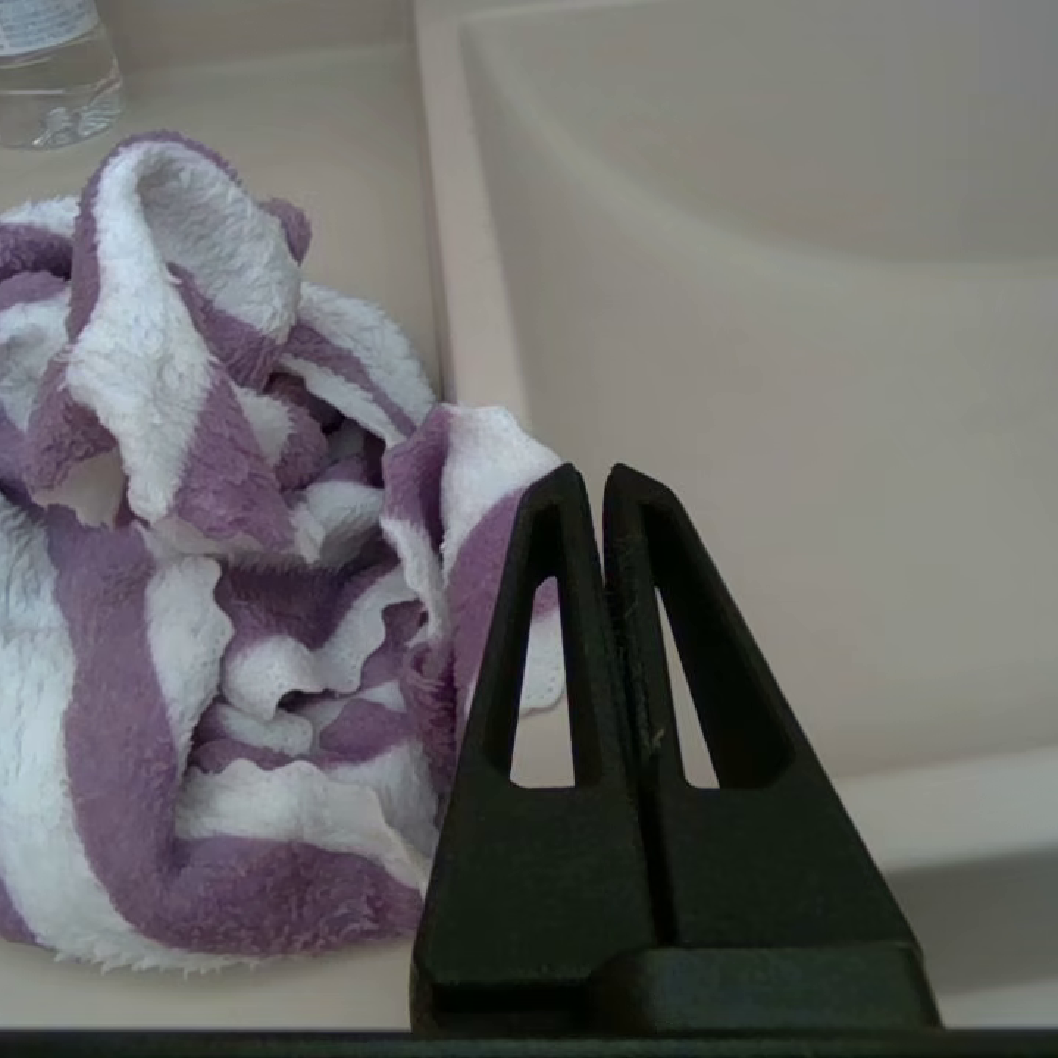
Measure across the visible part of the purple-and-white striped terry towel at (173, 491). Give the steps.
Physical span ~ 14.4 cm
Edges: (36, 942), (262, 203)
Apparent span = sqrt((262 - 36)**2 + (942 - 203)**2) = 773 px
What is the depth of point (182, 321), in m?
0.162
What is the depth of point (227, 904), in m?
0.165
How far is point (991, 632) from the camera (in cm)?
28.0
